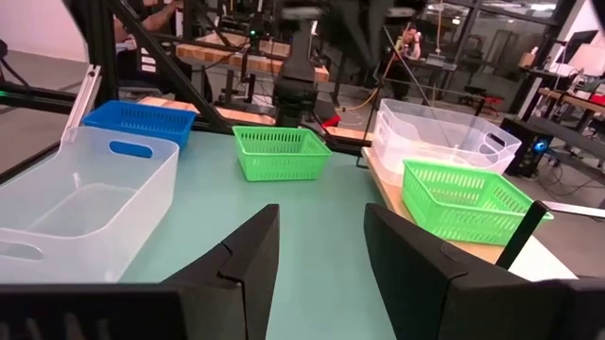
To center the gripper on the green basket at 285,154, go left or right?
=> Left, that's it.
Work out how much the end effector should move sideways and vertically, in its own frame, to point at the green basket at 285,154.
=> It's 4.0 cm to the left and 9.3 cm down.
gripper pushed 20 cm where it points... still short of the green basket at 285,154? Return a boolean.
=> True
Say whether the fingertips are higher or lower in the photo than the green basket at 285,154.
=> The fingertips are lower in the photo.
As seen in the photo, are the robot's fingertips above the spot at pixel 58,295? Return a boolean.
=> True.
